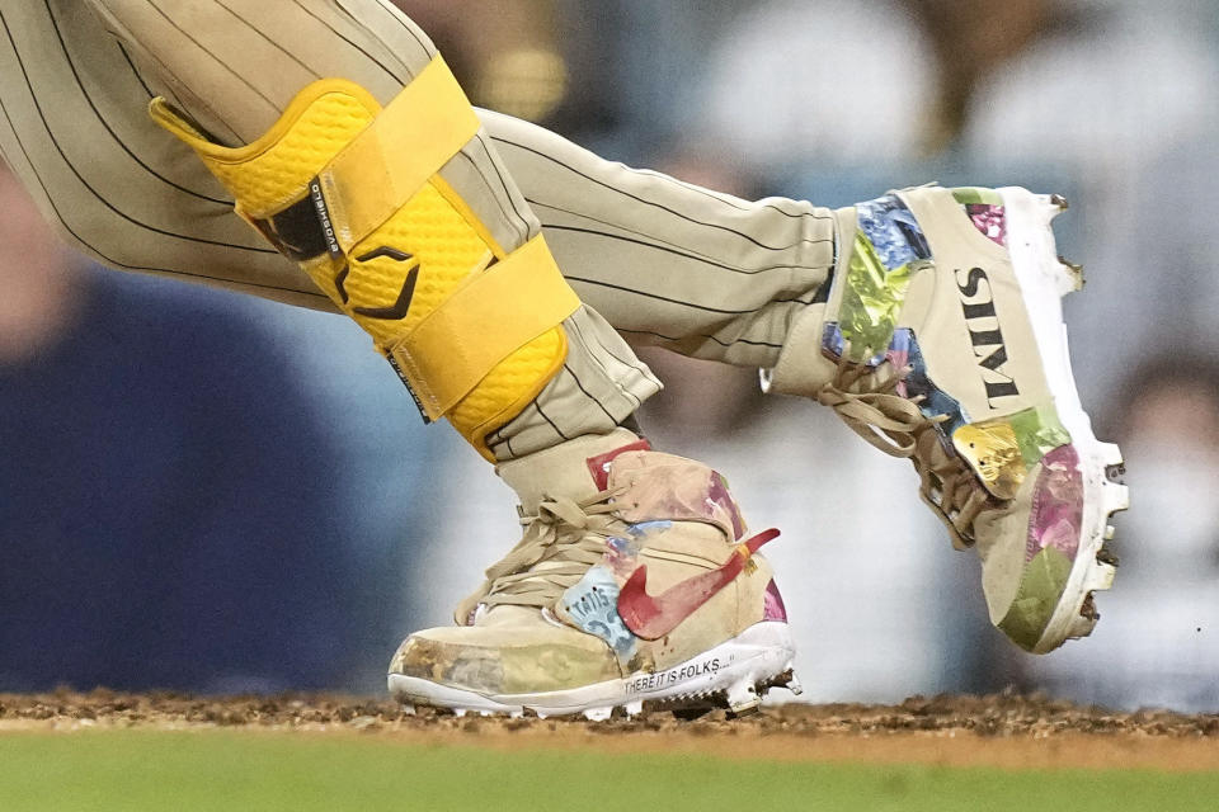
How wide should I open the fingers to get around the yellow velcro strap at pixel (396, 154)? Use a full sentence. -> A grasp on the yellow velcro strap at pixel (396, 154) requires a jaw opening of about 0.05 meters.
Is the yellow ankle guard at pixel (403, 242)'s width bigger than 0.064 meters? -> Yes.
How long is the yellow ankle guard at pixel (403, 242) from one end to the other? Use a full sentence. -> Tip to tip, the yellow ankle guard at pixel (403, 242) measures about 0.27 meters.
